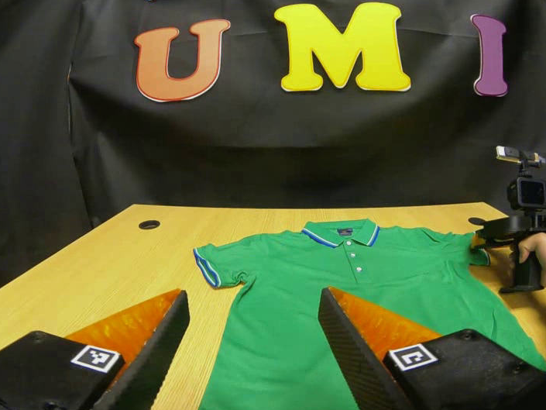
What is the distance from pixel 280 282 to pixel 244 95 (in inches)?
20.52

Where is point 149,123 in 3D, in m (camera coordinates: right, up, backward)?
(-0.363, 0.268, -0.631)

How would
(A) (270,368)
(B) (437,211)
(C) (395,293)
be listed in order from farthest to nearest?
(B) (437,211)
(C) (395,293)
(A) (270,368)

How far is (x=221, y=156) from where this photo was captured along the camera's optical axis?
66.7cm

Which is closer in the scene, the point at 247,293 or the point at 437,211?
the point at 247,293

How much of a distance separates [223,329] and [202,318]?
3.5cm

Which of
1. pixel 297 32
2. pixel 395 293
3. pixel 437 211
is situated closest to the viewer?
pixel 395 293

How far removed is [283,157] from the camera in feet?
2.12

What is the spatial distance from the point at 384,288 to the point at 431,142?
47.8 centimetres

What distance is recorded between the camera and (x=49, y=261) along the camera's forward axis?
34.4cm

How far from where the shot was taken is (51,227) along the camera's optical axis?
0.57 m

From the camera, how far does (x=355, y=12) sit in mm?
424

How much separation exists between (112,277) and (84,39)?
88.8 cm

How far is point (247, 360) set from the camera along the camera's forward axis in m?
0.23

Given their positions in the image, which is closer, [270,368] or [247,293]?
[270,368]

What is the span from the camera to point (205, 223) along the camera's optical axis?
1.909 ft

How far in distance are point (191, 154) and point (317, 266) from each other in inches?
19.82

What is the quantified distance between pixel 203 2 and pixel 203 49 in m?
0.21

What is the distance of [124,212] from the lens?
63.1 centimetres

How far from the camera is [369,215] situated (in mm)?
603

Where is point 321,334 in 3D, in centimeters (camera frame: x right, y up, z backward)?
(6.0, -17.9, -26.0)

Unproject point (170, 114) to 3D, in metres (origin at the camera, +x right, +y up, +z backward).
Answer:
(-0.287, 0.287, -0.613)

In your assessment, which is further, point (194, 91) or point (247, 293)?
point (194, 91)
